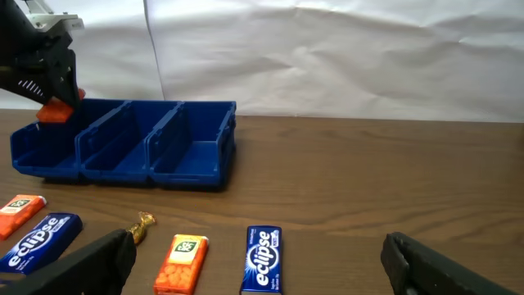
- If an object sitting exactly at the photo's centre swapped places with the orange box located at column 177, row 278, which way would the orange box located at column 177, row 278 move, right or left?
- Right.
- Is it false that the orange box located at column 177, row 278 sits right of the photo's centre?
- Yes.
